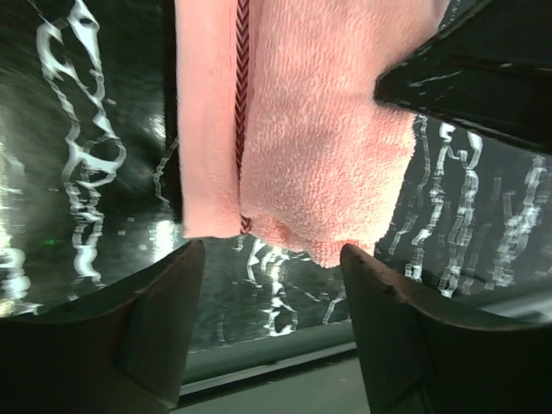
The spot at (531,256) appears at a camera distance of 442 mm.
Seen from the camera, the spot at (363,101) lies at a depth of 156 mm.
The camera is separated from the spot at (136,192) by 192 mm.
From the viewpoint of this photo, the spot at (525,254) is 433 mm away.
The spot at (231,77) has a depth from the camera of 177 mm.
